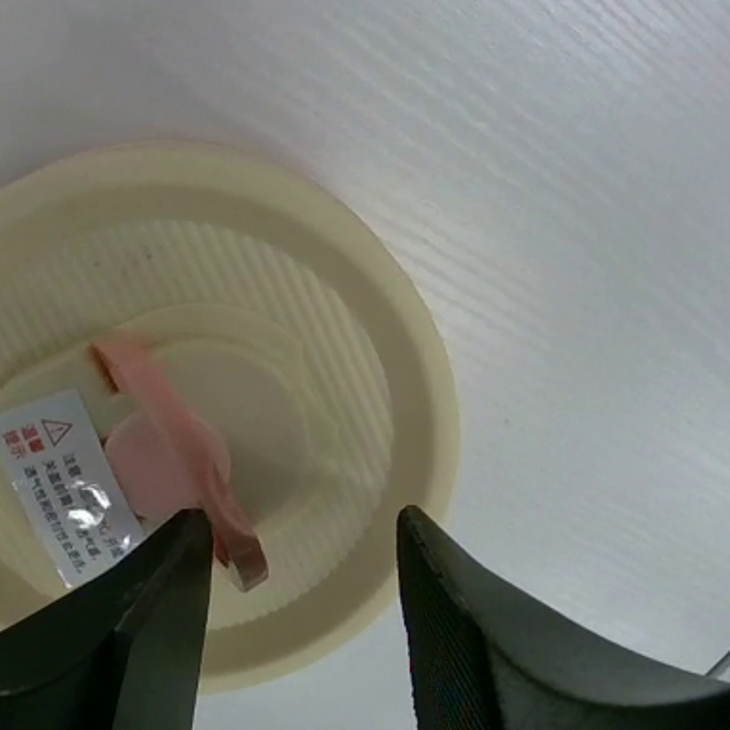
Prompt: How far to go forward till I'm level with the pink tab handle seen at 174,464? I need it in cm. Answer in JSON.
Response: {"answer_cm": 1.8}

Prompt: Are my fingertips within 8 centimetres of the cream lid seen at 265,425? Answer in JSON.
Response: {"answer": true}

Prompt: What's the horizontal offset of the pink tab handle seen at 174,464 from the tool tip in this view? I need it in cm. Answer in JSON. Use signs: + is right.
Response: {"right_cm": -2.7}

